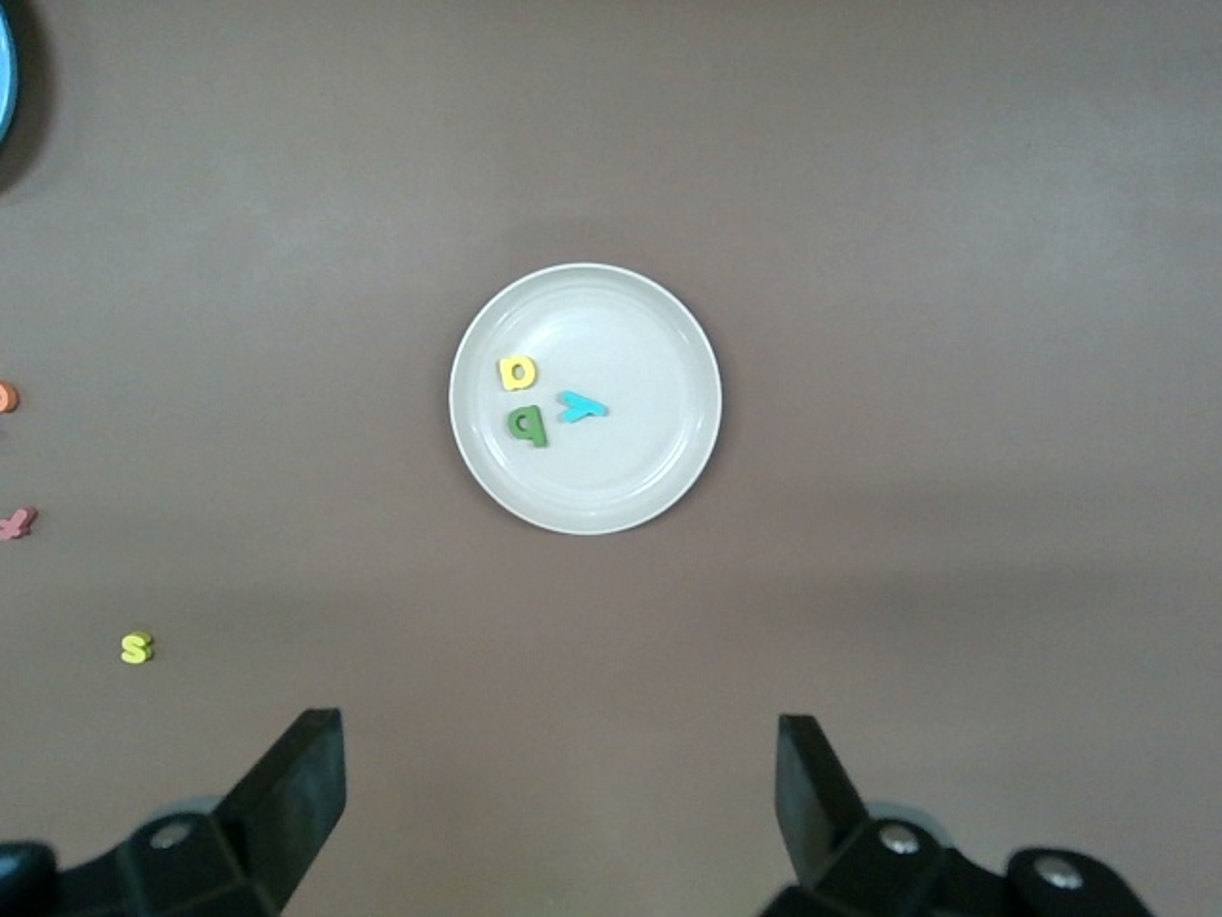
[request] How much is the width of the plate near (583, 381)?
[reply] I'd say 7.8 inches.
